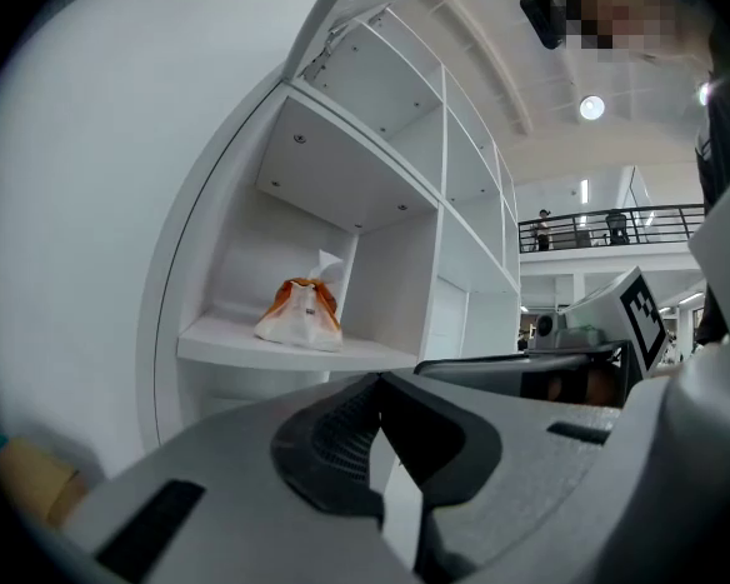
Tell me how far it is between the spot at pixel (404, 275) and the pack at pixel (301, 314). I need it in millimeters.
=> 189 mm
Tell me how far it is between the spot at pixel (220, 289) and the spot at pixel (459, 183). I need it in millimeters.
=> 764 mm
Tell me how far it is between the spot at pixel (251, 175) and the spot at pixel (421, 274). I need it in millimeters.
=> 278 mm
